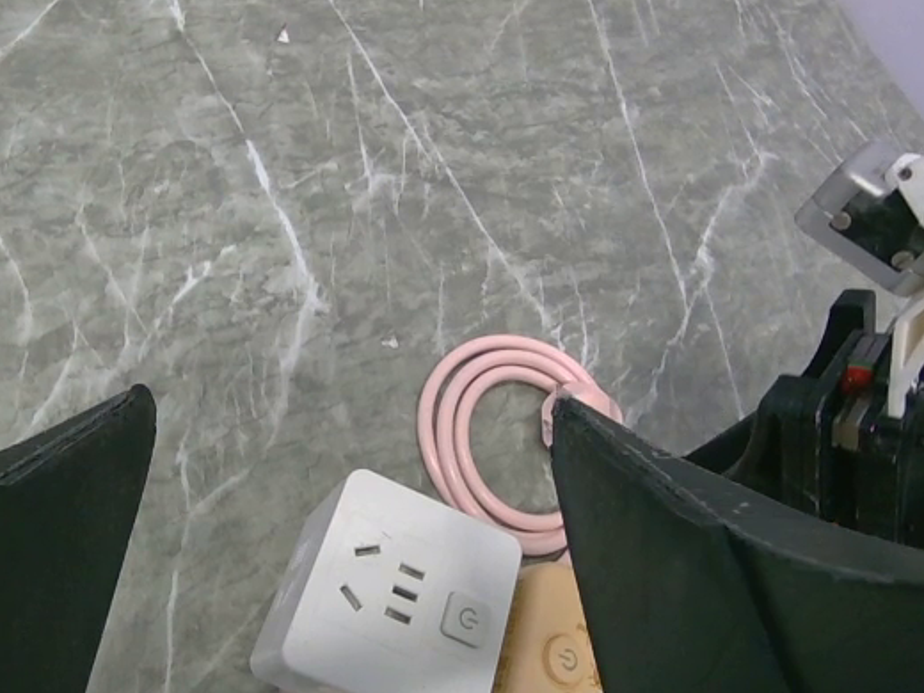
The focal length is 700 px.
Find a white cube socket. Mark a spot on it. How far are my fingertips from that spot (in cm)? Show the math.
Where the fingertips would meet: pixel (350, 410), depth ≈ 14.9 cm
White cube socket: pixel (386, 624), depth ≈ 18.9 cm
Forward = object depth − fingertip depth = 18.9 − 14.9 = 4.0 cm
Right of the fingertips ≈ 0.8 cm
Down from the fingertips ≈ 6.3 cm
Distance = √(forward² + right² + down²) = √(4.0² + 0.8² + 6.3²) = 7.5 cm
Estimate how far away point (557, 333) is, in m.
0.372
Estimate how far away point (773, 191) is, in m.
0.501
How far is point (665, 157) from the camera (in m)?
0.475
